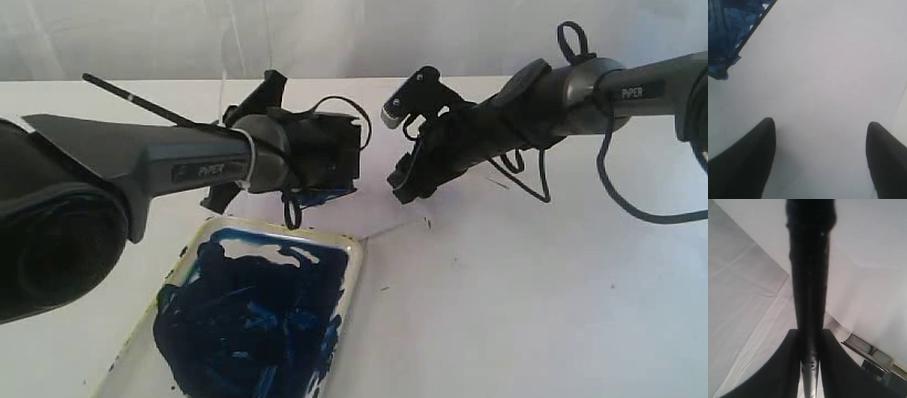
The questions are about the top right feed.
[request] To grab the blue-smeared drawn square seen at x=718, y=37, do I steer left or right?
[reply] Left.
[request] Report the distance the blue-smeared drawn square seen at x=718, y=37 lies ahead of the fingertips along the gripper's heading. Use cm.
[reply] 4.5 centimeters.
